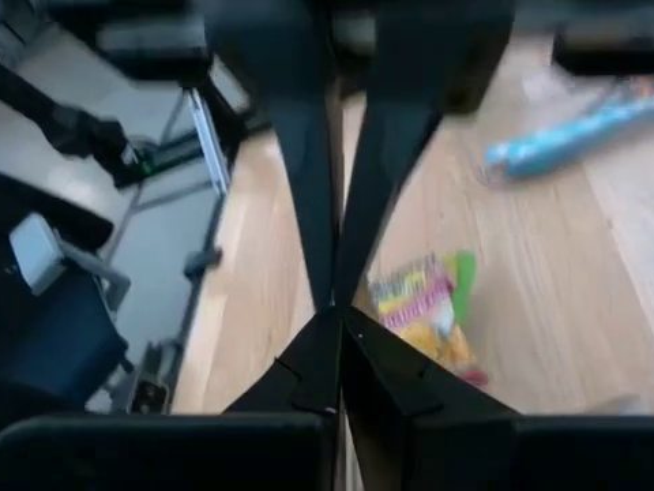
Q: how far away is the spot at (542, 295) from the camera in this shot
(Unit: millimeters) A rough figure will do. Number only.
A: 349
Q: Determine whether the spot at (628, 156) is positioned at a distance of less than 660 mm from the camera.
A: Yep
Q: Who's closer to the camera, the spot at (7, 336) or the spot at (250, 171)?
A: spot at (250, 171)
Q: Is the spot at (285, 34) more remote from the camera than the spot at (383, 284)?
A: Nope
